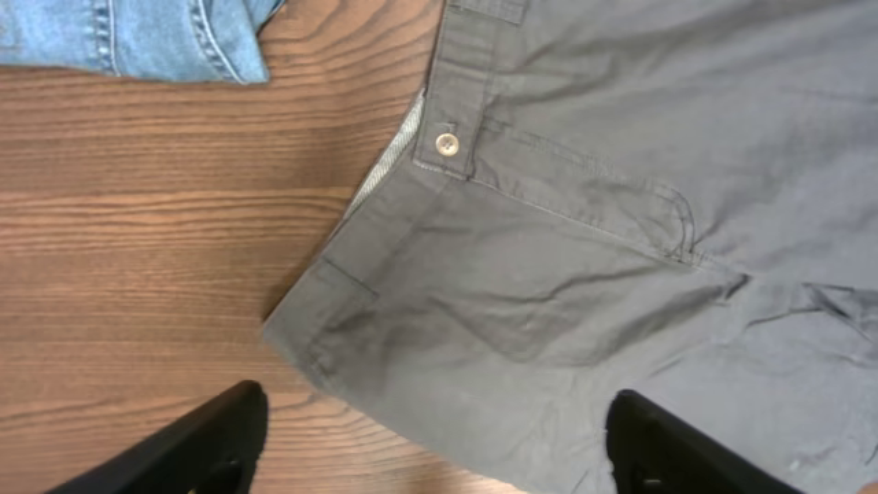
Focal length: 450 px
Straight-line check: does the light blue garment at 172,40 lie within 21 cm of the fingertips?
no

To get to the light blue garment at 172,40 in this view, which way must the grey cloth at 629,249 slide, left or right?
left

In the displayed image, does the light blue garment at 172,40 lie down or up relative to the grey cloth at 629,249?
up

